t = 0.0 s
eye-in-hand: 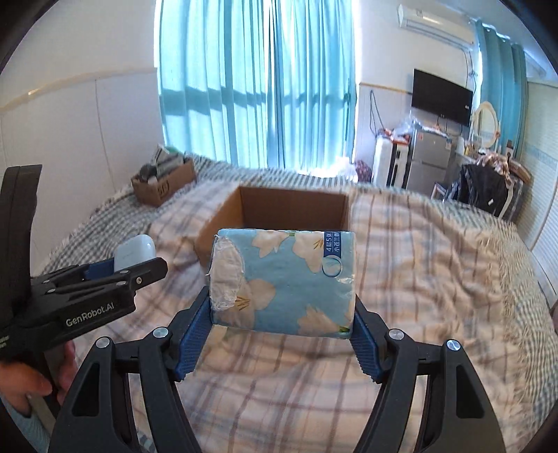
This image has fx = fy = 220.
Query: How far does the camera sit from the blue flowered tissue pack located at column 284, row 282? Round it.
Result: 0.10 m.
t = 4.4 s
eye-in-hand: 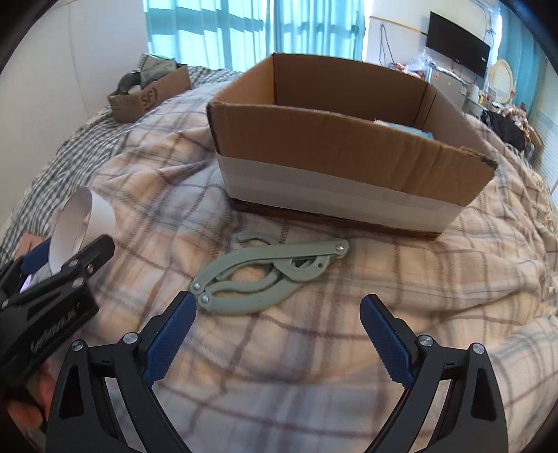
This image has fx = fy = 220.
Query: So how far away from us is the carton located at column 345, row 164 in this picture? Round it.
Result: 0.13 m.
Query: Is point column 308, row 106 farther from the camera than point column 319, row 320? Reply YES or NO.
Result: YES.
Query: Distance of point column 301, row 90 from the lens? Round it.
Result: 0.24 m.
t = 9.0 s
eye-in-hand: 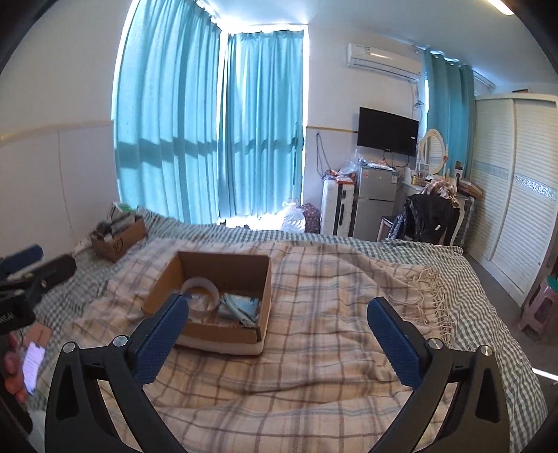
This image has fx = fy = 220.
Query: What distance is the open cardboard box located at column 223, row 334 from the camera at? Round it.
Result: 0.31 m.
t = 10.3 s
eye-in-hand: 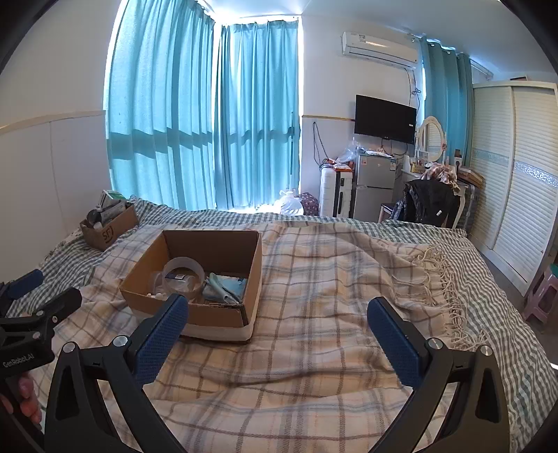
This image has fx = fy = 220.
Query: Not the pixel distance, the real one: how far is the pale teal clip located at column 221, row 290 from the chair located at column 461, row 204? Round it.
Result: 2.53 m.
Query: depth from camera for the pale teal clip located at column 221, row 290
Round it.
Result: 0.34 m.
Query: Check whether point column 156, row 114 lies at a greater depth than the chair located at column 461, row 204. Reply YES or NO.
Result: NO.
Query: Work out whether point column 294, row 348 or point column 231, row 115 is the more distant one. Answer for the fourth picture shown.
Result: Point column 231, row 115.
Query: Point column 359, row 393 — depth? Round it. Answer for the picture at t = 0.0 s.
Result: 0.18 m.
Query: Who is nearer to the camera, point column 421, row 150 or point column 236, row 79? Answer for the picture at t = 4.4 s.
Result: Point column 421, row 150.
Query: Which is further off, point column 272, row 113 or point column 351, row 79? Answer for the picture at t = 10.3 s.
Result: Point column 272, row 113.
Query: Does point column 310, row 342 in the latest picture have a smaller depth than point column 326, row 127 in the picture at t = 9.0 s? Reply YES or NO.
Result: YES.
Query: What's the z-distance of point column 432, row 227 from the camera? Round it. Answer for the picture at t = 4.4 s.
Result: 0.16 m.
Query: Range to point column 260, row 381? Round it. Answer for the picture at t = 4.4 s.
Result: 0.12 m.
